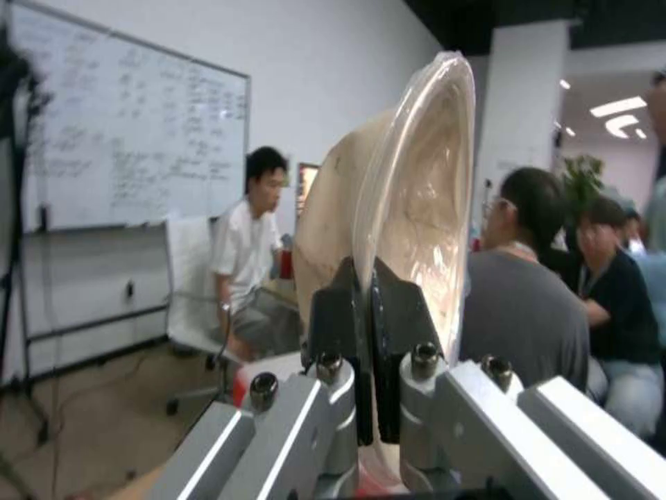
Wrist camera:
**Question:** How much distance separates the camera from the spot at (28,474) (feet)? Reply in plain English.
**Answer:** About 5ft.

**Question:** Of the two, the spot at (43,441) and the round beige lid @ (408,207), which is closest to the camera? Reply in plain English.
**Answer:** The round beige lid @ (408,207) is closer.

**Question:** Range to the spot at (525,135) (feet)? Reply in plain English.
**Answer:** 13ft, roughly.

